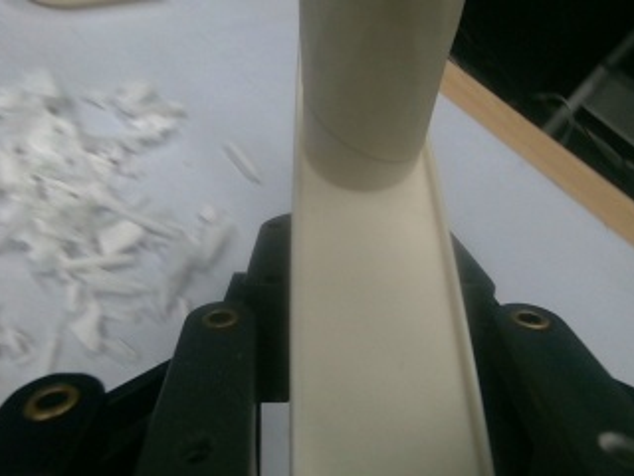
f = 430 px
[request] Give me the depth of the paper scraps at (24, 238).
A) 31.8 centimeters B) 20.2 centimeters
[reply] B
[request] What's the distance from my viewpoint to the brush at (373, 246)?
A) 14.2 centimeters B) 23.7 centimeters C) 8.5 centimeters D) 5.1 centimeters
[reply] C
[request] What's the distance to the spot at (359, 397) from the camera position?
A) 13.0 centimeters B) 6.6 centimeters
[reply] B
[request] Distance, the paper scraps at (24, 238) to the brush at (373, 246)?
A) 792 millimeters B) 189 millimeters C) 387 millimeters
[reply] B
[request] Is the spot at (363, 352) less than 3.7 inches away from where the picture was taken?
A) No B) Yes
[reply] B
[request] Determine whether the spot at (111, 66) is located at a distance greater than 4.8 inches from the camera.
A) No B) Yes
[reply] B
